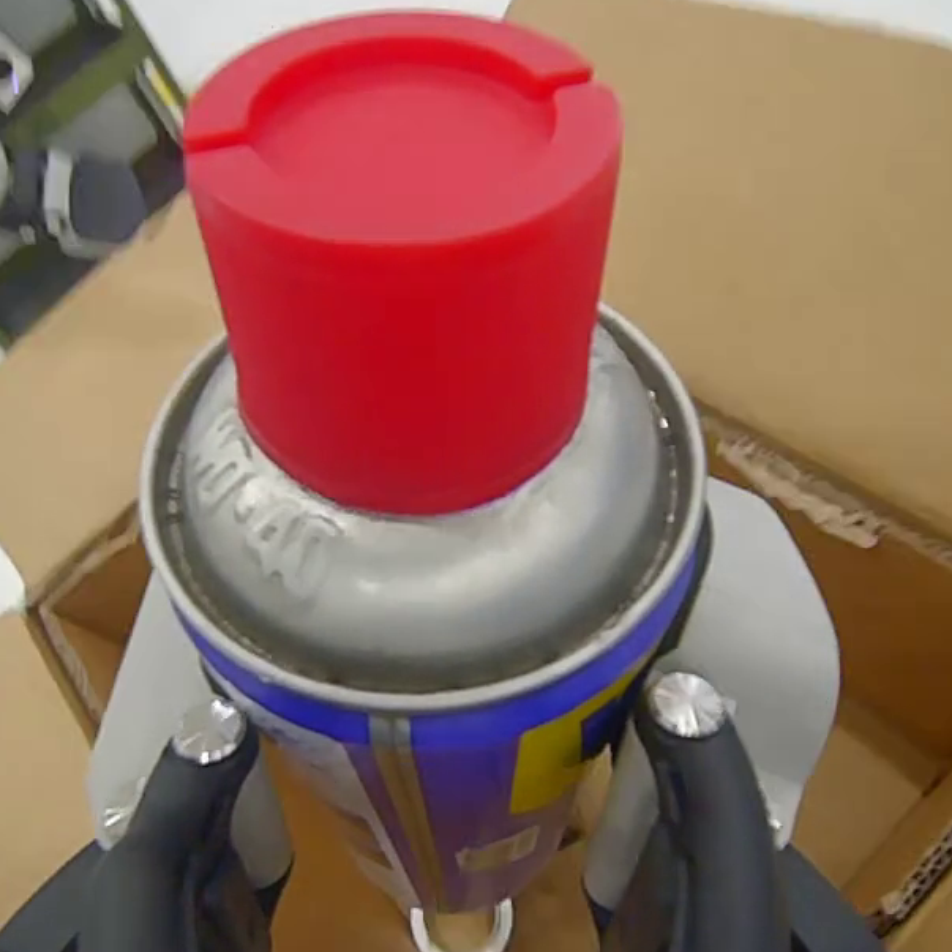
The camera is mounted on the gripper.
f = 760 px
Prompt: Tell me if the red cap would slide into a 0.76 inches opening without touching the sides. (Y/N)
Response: N.

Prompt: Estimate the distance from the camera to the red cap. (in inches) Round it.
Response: The photo places the red cap at a depth of 2 inches.

